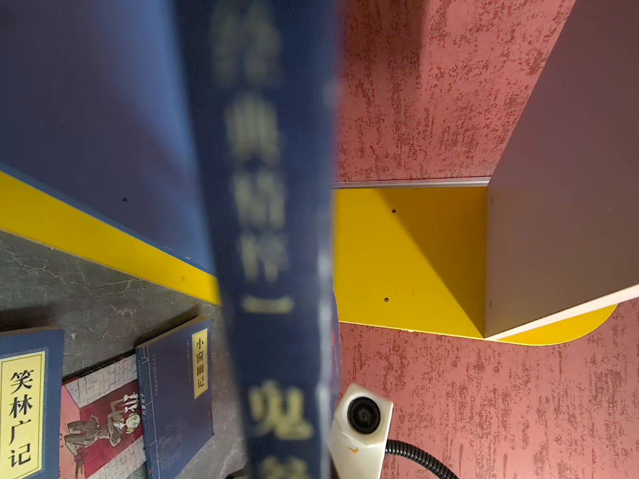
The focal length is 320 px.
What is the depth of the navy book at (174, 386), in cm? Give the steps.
Actual size ≈ 19.0 cm
Edges: (174, 329), (175, 477)
Size in the image = √((175 − 174)² + (477 − 329)²) = 148 px
Depth = focal length × actual size ÷ size in the image = 320 × 19.0 ÷ 148 = 41.1 cm
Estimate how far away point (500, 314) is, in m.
0.34
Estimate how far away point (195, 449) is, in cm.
46.6
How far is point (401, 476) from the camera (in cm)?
75.1
